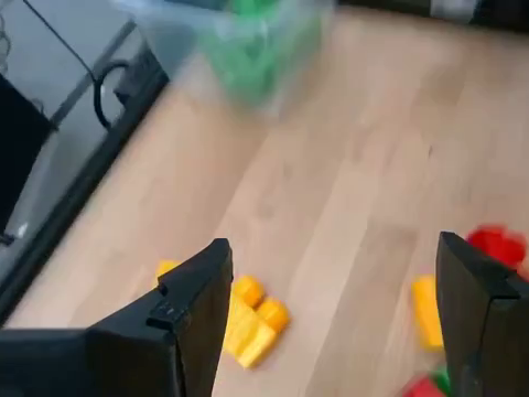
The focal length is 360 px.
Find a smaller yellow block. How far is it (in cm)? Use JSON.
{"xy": [423, 288], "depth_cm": 29.3}
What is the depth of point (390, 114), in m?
0.401
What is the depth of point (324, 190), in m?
0.373
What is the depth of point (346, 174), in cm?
37.7
